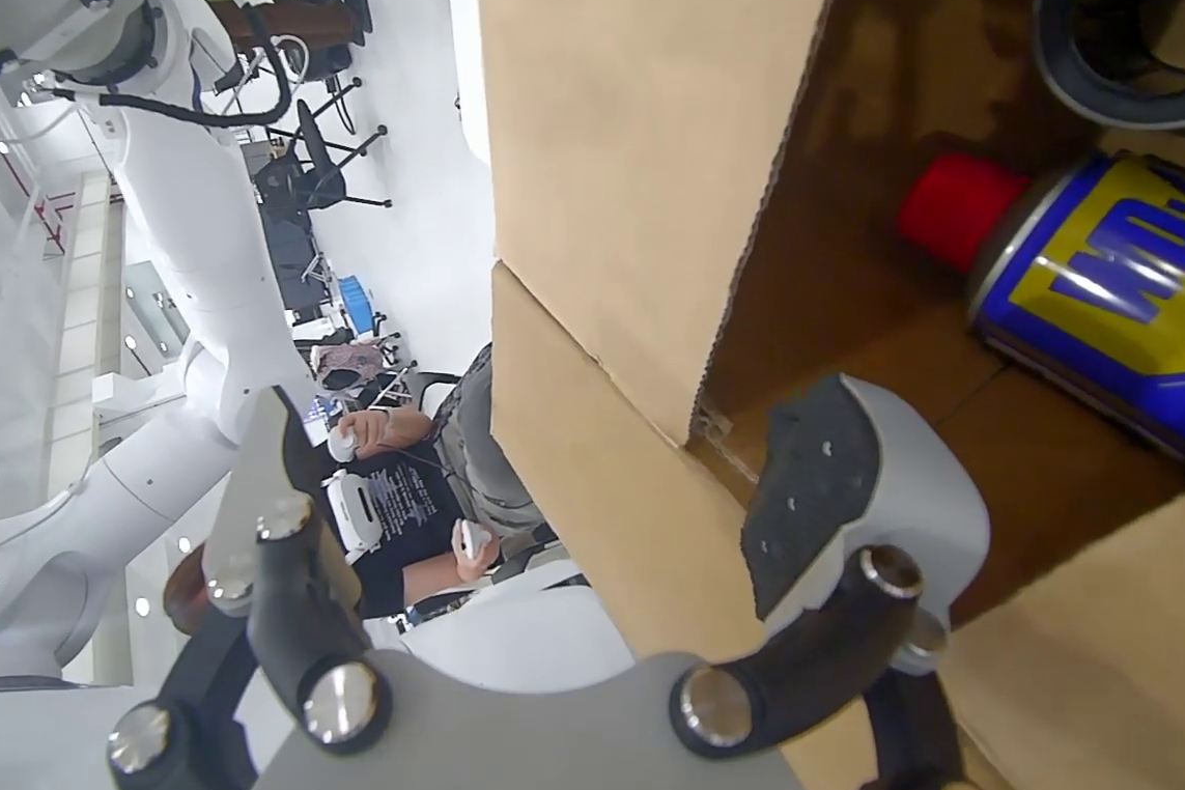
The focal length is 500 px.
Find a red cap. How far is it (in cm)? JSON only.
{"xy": [958, 201], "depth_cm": 15.1}
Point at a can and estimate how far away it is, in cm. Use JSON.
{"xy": [1088, 304], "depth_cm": 11.6}
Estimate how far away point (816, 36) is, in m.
0.066
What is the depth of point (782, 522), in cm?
8.9
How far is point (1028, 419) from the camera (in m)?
0.137
